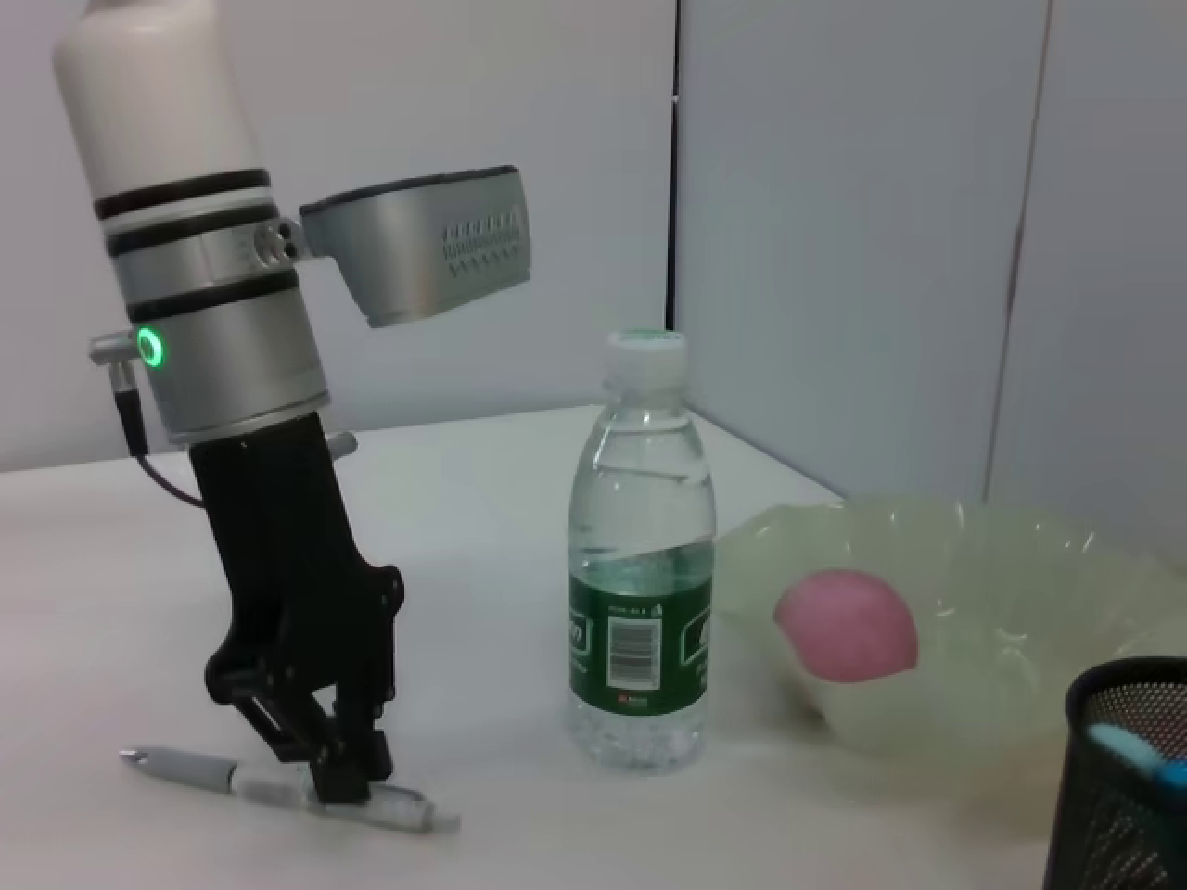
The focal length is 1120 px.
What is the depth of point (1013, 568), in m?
0.580
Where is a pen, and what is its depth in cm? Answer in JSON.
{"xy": [188, 764], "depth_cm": 45.9}
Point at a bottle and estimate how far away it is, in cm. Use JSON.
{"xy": [640, 594], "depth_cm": 43.9}
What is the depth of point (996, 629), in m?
0.577
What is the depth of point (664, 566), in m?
0.437
